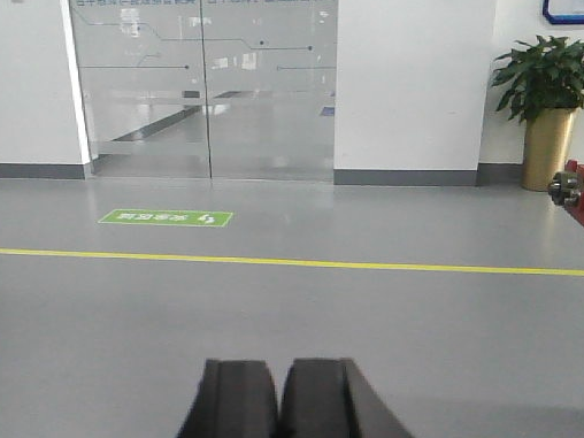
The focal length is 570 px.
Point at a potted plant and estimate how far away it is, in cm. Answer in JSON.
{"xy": [552, 76], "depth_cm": 330.9}
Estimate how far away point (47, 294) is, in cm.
229.8
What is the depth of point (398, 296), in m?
2.233
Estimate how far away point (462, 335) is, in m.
1.936
